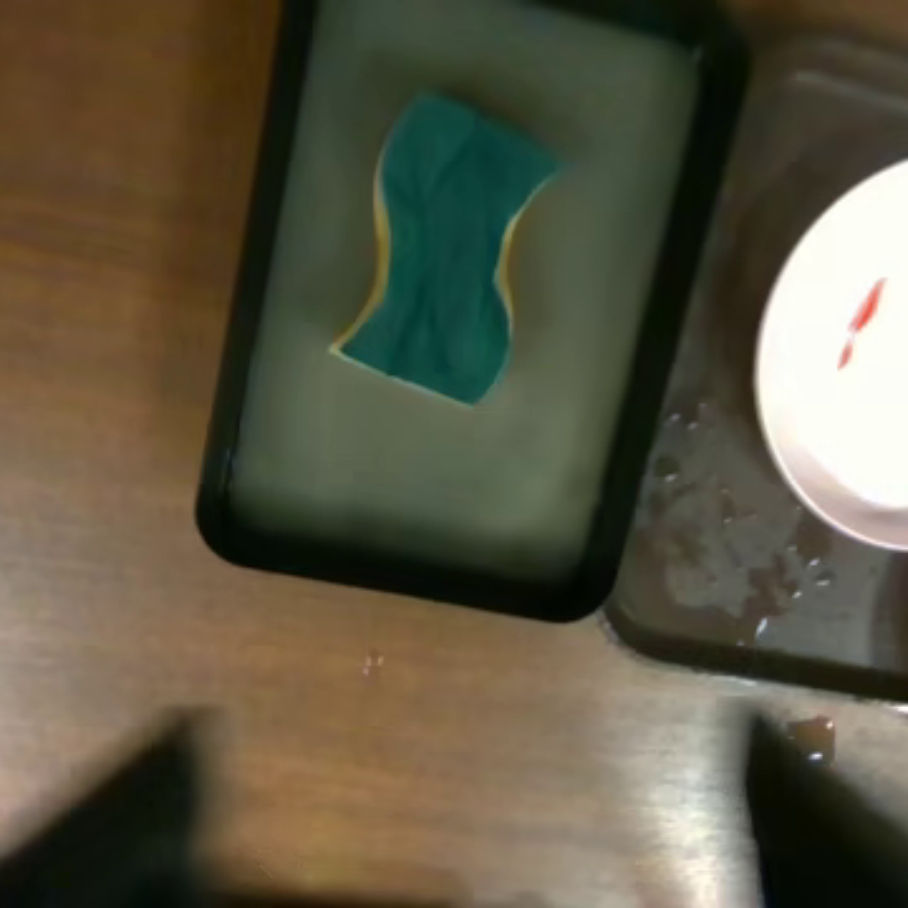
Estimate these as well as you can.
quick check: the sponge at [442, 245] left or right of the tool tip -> left
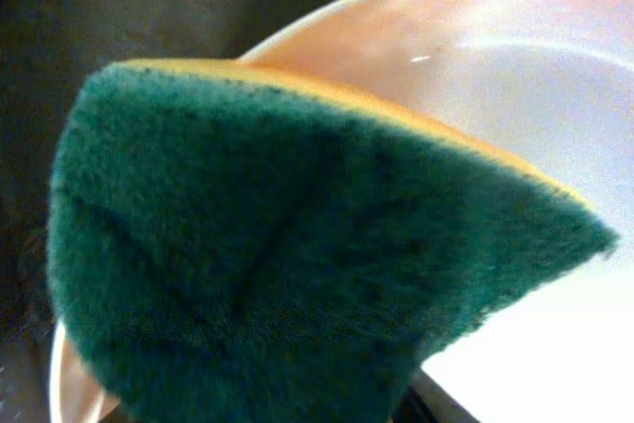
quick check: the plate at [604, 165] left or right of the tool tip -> right
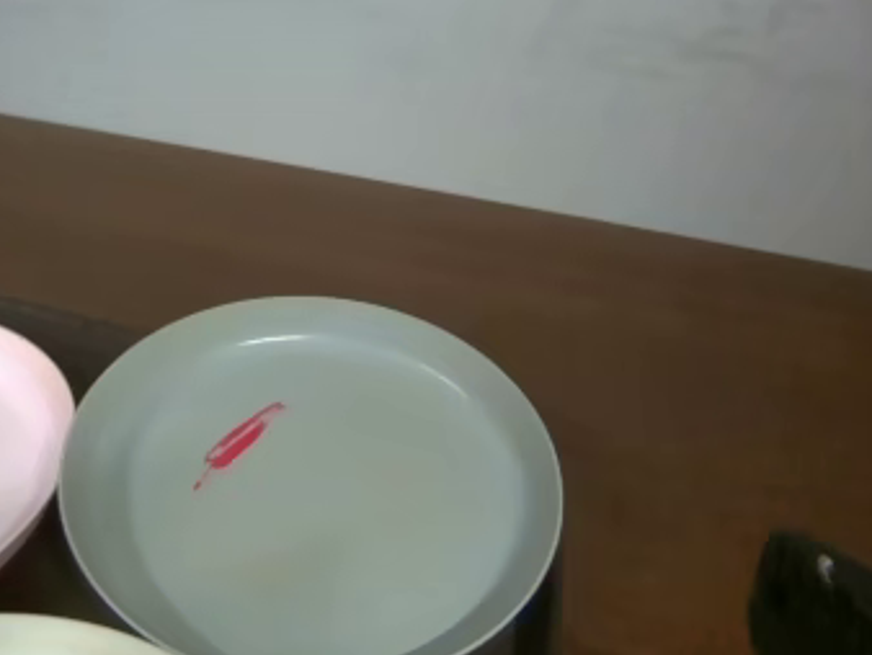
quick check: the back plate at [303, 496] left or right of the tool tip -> left
